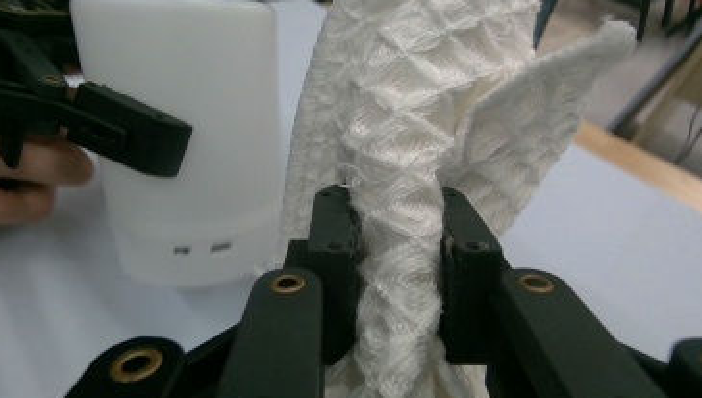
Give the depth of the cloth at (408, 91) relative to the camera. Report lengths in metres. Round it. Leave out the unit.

0.09

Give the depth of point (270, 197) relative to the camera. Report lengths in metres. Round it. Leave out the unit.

0.21

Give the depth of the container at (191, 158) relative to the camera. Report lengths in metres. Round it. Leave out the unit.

0.17

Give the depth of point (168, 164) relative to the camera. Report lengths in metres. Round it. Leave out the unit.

0.16

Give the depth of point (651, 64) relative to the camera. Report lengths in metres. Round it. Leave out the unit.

2.33

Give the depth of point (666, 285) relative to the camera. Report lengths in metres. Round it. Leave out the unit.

0.28

